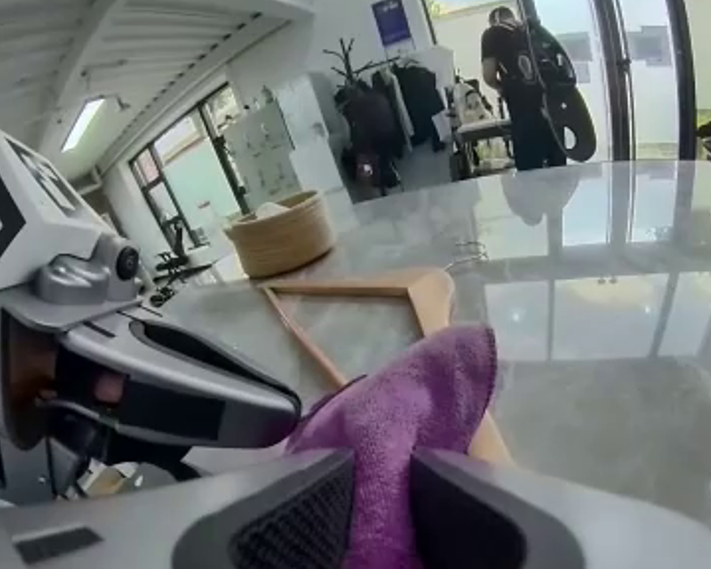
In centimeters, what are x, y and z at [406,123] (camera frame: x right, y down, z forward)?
(45.7, -149.8, 259.8)

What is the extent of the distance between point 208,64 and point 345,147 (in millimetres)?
2252

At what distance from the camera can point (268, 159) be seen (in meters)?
3.284

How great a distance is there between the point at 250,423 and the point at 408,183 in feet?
10.872

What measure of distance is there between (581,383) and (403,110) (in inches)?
115.50

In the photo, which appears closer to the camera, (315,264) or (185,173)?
(315,264)

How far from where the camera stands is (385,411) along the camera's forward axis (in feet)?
0.352

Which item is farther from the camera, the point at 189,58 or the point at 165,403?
the point at 189,58

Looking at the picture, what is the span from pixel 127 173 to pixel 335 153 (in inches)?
182.15

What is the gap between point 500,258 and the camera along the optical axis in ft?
1.005

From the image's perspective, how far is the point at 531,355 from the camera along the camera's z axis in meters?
0.183

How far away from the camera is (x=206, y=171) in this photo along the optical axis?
14.623 feet

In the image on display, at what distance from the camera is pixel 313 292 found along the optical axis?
1.216ft

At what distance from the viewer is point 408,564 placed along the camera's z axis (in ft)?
0.273

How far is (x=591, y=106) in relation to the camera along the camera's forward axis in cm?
234.4

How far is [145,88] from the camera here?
3241mm

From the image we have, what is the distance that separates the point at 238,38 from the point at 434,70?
2344mm

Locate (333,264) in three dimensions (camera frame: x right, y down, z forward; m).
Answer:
(-0.032, -0.029, 0.440)

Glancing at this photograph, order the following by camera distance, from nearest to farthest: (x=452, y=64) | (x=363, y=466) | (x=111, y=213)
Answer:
(x=363, y=466), (x=452, y=64), (x=111, y=213)

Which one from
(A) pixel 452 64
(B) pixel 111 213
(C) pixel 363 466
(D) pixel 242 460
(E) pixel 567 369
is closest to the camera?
(C) pixel 363 466

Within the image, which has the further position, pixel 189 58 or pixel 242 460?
pixel 189 58

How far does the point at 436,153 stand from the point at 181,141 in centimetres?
407.3

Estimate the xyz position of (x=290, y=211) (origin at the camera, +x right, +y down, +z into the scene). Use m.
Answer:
(-0.093, -0.105, 0.422)
